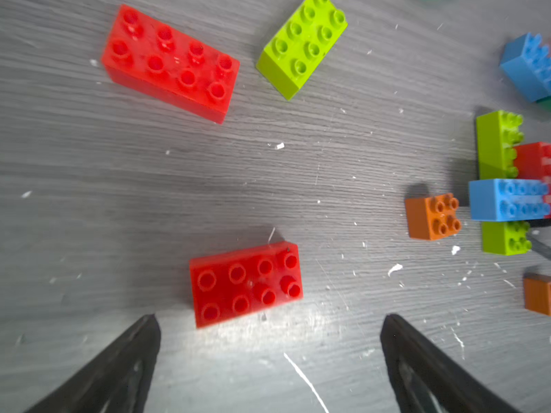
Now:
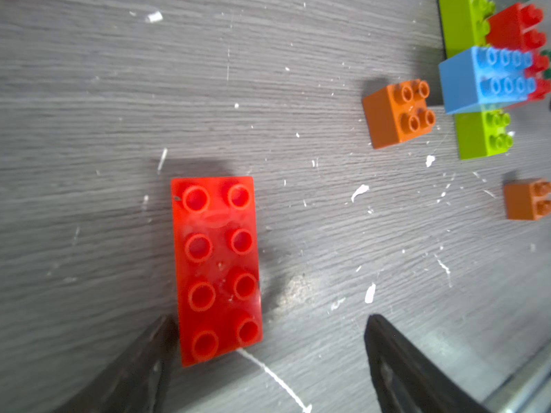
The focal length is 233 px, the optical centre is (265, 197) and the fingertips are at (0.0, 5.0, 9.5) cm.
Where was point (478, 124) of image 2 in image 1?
[499, 227]
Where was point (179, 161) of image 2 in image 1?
[280, 236]
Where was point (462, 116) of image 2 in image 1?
[485, 222]
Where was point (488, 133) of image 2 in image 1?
[508, 236]
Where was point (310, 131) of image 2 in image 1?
[364, 221]
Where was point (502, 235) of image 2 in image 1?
[518, 322]
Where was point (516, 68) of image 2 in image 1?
[534, 195]
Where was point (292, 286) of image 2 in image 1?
[338, 332]
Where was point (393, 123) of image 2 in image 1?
[427, 225]
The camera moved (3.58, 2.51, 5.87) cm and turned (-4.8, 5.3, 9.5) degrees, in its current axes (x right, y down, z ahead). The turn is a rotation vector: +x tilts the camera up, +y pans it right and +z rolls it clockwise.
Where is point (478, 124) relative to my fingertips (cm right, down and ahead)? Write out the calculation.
Match in image 1: (499, 227)
Lens distortion: small, but non-square pixels can throw off triangulation
Depth ≈ 17.5 cm
Right of the camera ≈ 16.0 cm
Down from the camera ≈ -5.2 cm
From the fingertips = (right, down, depth) - fingertips = (16.0, -5.2, 17.5) - (0.0, 5.0, 9.5) = (16.0, -10.2, 8.0) cm
Is that point where the fingertips would close? no
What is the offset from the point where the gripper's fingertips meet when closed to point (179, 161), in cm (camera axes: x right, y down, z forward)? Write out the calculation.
Match in image 1: (280, 236)
Lens distortion: small
Without the rotation = (280, 236) rotated by (4.8, -5.3, -9.5) degrees = (263, 215)
Shift in x = 263 - 179 = 84 px
Pixels from centre = 263 - 265 = -2 px
Depth = (focal length × move right - pixels from centre × move ahead) / shift = (233 × 3.58 - (-2) × 5.87) / 84 = (834.14 - (-11.74)) / 84 = 845.88 / 84 = 10.1 cm
Right of the camera = (x - centre x) × depth / focal length = (179 - 265) × 10.1 / 233 = -3.7 cm
Down from the camera = (y - centre y) × depth / focal length = (161 - 197) × 10.1 / 233 = -1.6 cm
From the fingertips = (right, down, depth) - fingertips = (-3.7, -1.6, 10.1) - (0.0, 5.0, 9.5) = (-3.7, -6.6, 0.6) cm
Is that point where the fingertips would close? no
